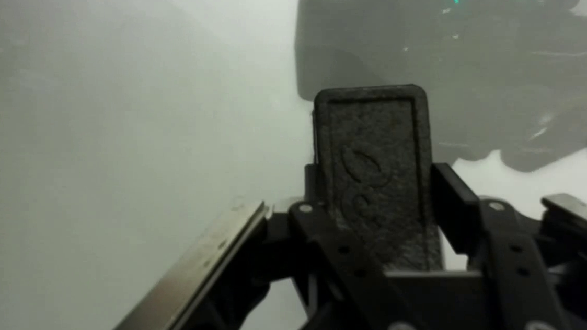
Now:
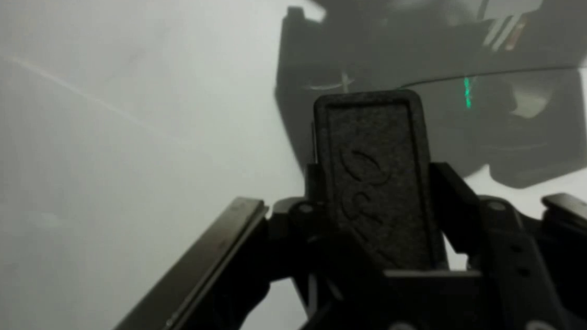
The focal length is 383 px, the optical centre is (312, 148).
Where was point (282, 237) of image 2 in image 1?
on the gripper
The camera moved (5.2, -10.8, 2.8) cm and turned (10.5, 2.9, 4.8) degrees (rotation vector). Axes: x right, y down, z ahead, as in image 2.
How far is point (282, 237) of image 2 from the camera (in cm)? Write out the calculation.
Match in image 1: it moves with the camera, so can't triangulate
Depth: about 11.9 cm
